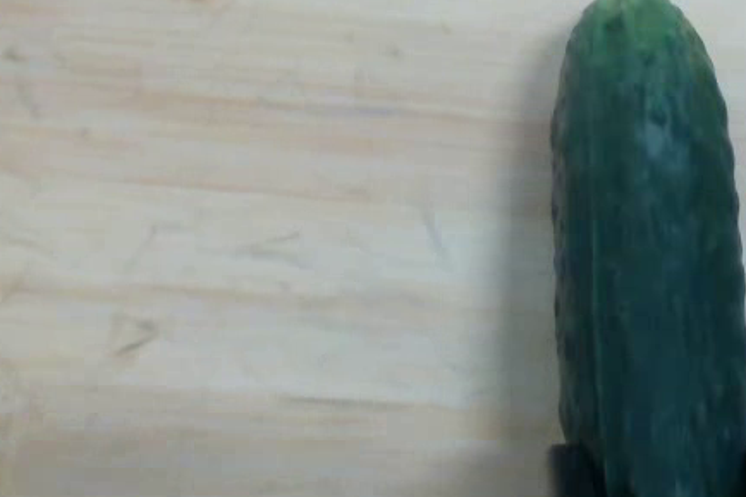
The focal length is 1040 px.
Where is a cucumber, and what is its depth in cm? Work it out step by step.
Position in the image: (655, 367)
Opposite edges: (558, 331), (745, 321)
Size in pixels = √((745 - 558)² + (331 - 321)²) = 187 px
True size ≈ 3.6 cm
Depth = focal length · true size / size in pixels = 1040 · 3.6 / 187 = 20.0 cm
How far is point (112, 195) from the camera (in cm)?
24.4
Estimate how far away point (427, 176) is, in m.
0.252
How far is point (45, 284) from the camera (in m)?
0.238
